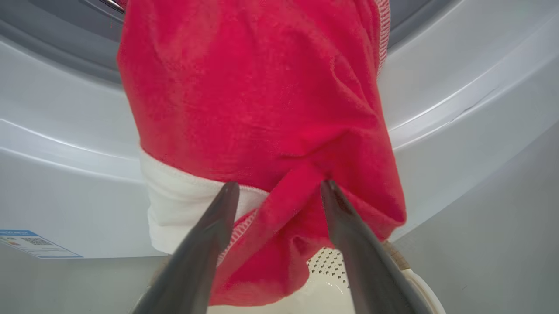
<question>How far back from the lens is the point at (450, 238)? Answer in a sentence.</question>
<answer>It's about 40.1 cm away.</answer>
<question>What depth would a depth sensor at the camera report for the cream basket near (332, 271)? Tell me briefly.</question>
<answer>Maybe 31.1 cm.</answer>
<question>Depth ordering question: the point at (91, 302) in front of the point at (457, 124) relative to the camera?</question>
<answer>no</answer>
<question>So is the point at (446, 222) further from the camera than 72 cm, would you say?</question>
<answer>no</answer>
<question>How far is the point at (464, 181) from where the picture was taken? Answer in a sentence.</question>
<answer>The camera is 22.3 cm from the point at (464, 181).</answer>
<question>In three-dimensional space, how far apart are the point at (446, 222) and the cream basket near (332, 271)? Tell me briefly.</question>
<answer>About 29.0 cm, straight-line.</answer>
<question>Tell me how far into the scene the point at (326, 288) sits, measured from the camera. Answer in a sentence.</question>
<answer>It's roughly 31.5 cm from the lens.</answer>
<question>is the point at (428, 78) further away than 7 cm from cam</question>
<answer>yes</answer>
